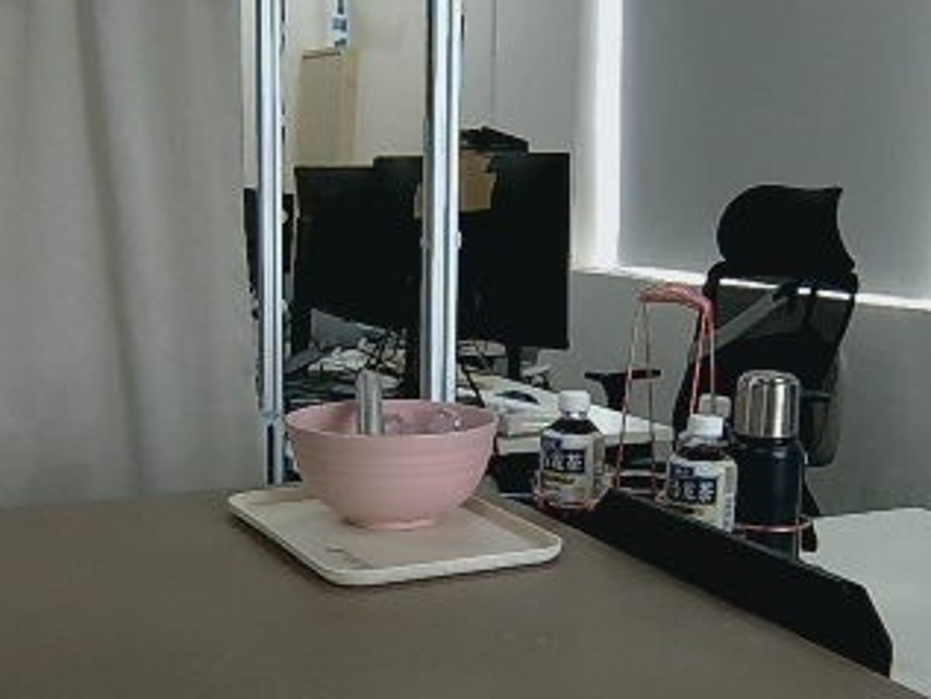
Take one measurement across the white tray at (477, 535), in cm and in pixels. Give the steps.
True size: about 26.3 cm
Opposite edges: (260, 530), (559, 550)
Apparent size = sqrt((559 - 260)^2 + (550 - 530)^2) = 300 px
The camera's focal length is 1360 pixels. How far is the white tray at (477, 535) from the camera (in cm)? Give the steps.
Distance = focal length * true size / apparent size = 1360 * 26.3 / 300 = 119.2 cm
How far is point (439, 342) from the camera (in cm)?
145.1
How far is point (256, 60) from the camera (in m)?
1.952
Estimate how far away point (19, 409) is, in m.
1.852
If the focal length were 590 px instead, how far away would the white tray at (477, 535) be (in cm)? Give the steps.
Distance = focal length * true size / apparent size = 590 * 26.3 / 300 = 51.7 cm
